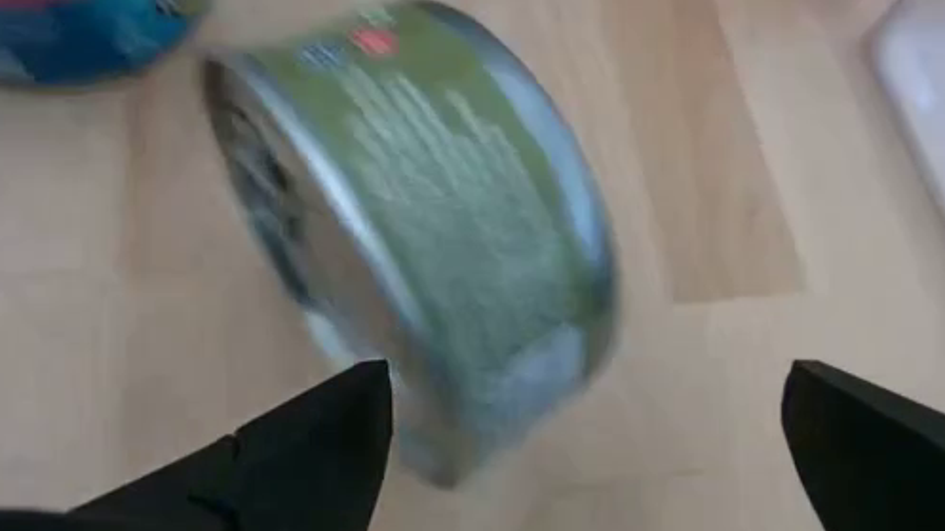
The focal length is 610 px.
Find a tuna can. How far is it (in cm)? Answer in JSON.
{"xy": [417, 189], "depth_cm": 7.9}
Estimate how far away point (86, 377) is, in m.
0.13
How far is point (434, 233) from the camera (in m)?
0.08
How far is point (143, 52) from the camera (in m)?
0.16
